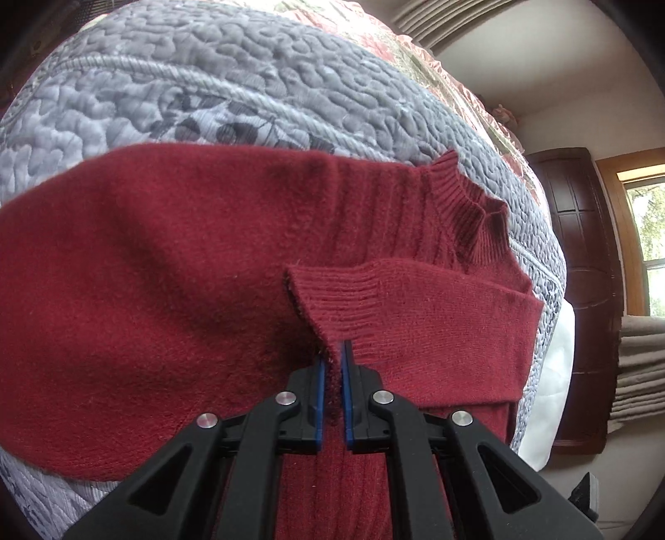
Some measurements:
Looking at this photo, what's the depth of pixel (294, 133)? 156 millimeters
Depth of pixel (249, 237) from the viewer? 132 millimeters
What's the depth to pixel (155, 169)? 101 millimeters
